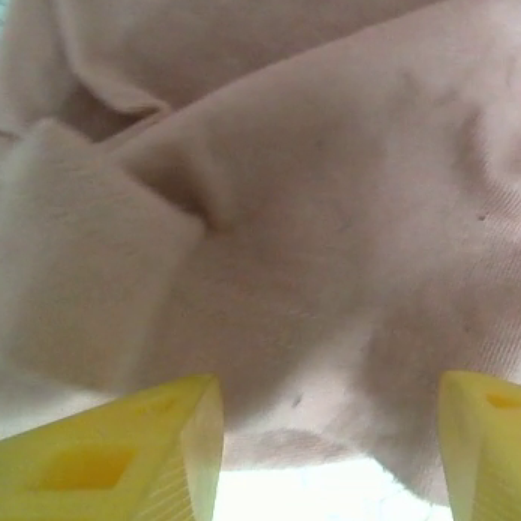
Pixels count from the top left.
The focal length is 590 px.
At what distance from the camera does the rumpled pink t-shirt seen at x=406, y=125 appear? Tell me briefly.
The camera is 0.114 meters from the rumpled pink t-shirt seen at x=406, y=125.
left/right distance from the fingertips to the rumpled pink t-shirt seen at x=406, y=125
Tell me briefly.
Maybe 0.015 meters to the right.
up/down in my cam frame to face the rumpled pink t-shirt seen at x=406, y=125
Tell me briefly.
Up, toward the rumpled pink t-shirt seen at x=406, y=125.
